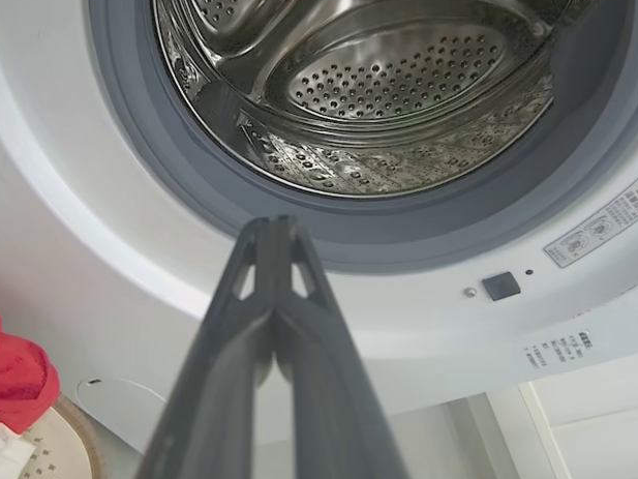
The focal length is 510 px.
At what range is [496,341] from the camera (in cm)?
43.5

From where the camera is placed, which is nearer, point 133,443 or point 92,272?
point 92,272

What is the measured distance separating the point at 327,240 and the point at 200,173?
4.22 inches

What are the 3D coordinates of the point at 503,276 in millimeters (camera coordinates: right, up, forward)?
(144, -29, 416)

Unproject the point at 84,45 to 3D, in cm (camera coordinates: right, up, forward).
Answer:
(-14.3, 11.8, 29.1)

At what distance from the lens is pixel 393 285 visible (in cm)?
42.0

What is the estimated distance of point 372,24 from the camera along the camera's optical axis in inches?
25.52

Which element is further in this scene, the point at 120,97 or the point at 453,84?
the point at 453,84

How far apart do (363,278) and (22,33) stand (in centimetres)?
29.4

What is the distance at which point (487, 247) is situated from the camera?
15.44 inches

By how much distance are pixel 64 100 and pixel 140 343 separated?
22.1 centimetres

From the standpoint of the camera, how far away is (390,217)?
43.6 centimetres

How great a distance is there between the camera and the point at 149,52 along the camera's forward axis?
29.8 cm

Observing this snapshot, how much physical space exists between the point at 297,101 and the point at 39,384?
487 millimetres

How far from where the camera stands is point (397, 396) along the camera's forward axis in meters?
0.481

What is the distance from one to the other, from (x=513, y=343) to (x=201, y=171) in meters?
0.289

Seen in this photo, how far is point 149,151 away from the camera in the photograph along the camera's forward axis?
341mm

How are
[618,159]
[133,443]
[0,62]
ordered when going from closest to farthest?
[0,62]
[618,159]
[133,443]

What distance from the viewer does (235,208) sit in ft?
1.197

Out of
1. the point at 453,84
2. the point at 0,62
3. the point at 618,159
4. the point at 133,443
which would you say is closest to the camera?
the point at 0,62

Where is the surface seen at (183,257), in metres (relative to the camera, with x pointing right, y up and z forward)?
(-0.108, -0.014, 0.398)

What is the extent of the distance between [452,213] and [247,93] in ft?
1.255

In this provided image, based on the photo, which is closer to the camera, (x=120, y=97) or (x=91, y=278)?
(x=120, y=97)
